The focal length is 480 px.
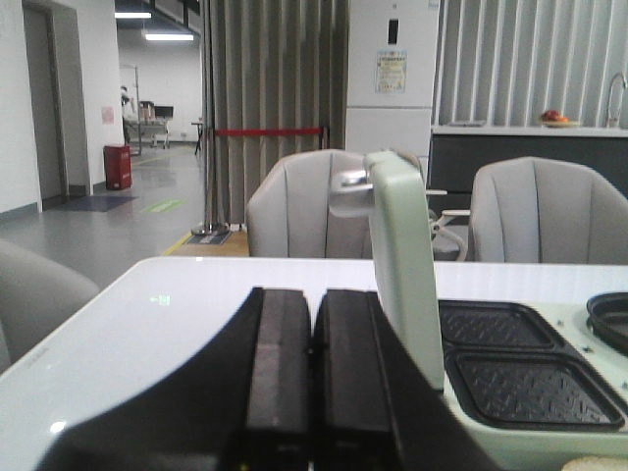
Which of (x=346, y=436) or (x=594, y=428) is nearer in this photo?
(x=346, y=436)

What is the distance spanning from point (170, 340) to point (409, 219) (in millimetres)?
403

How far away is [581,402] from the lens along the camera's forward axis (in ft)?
1.33

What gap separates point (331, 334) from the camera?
94 millimetres

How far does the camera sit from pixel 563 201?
141.3 cm

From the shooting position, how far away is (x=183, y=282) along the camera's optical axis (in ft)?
2.67

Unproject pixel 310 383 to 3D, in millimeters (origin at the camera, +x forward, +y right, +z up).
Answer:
(84, -1, -29)

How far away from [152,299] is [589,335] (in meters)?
0.58

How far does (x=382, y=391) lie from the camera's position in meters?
0.08

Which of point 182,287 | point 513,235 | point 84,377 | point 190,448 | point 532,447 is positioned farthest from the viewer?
point 513,235

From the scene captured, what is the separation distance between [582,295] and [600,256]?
0.67 metres

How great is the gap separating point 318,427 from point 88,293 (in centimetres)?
77.0

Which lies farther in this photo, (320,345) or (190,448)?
(320,345)

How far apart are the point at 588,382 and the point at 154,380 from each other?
424 mm

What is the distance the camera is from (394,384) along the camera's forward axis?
81 millimetres

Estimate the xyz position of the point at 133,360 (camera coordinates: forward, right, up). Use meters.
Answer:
(0.563, -0.209, -0.168)

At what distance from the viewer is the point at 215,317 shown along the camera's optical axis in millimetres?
681

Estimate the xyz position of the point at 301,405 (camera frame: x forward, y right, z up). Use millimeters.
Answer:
(77, -2, -30)

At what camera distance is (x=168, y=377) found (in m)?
0.08

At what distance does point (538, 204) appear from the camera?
143.3 cm

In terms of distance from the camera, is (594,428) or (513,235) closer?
(594,428)

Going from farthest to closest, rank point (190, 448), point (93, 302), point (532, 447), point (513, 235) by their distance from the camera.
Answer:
point (513, 235)
point (93, 302)
point (532, 447)
point (190, 448)

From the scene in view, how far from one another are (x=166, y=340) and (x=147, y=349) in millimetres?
28
